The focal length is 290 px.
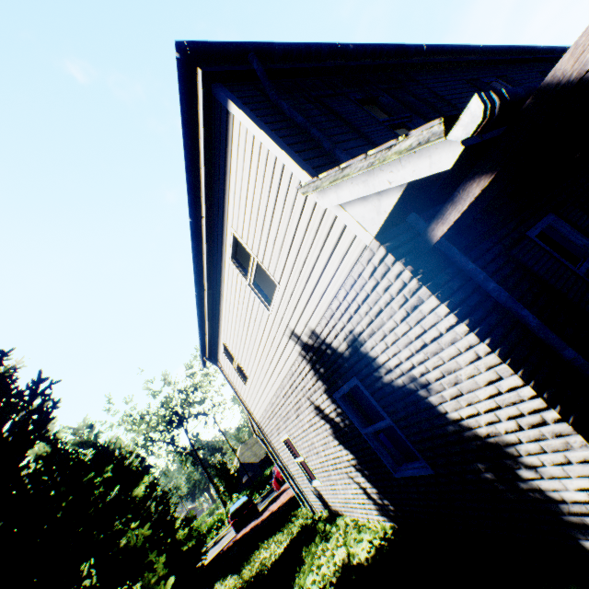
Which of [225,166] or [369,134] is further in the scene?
[225,166]

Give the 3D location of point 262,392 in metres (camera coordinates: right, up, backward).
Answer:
(-0.93, -2.89, -8.67)

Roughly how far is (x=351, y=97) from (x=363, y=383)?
185 inches

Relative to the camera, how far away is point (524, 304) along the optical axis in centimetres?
305

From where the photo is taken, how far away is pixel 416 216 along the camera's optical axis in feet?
10.7

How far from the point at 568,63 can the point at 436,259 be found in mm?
1648

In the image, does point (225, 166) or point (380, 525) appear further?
point (380, 525)

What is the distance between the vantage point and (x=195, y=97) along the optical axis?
4109 mm

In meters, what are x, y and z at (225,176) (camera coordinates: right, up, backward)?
(-1.17, 2.00, -4.97)

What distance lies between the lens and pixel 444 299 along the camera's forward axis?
9.25ft

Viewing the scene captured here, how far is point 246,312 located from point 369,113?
15.2 feet

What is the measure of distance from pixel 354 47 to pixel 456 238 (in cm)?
425

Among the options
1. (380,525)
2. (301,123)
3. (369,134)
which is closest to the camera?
(301,123)

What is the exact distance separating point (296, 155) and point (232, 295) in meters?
4.28

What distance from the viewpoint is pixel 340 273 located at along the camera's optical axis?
3.73 meters

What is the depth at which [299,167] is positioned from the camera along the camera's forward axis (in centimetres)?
347

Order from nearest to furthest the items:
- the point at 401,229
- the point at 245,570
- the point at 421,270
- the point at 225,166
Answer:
the point at 421,270 → the point at 401,229 → the point at 225,166 → the point at 245,570

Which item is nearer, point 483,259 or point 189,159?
point 483,259

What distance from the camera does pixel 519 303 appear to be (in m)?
2.84

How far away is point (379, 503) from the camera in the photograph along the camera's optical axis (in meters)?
5.68

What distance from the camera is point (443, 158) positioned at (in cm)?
215

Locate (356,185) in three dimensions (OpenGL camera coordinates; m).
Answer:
(0.60, 1.05, -2.84)

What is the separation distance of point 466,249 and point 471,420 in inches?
72.6
